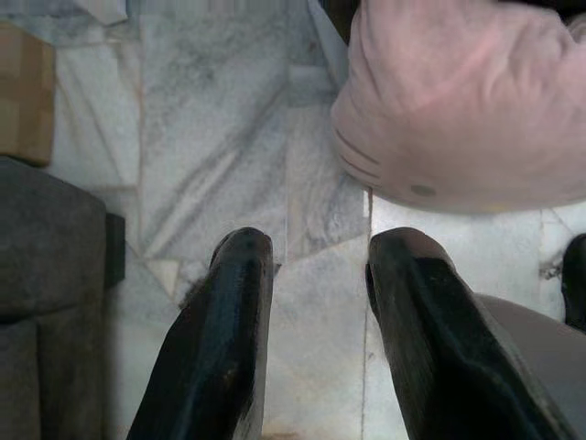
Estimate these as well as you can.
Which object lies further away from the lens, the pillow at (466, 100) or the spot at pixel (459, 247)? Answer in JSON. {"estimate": "spot at pixel (459, 247)"}
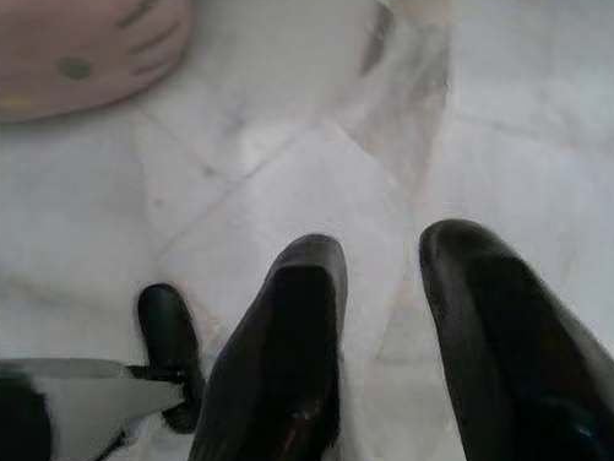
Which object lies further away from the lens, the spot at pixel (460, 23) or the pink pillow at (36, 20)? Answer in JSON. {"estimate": "spot at pixel (460, 23)"}
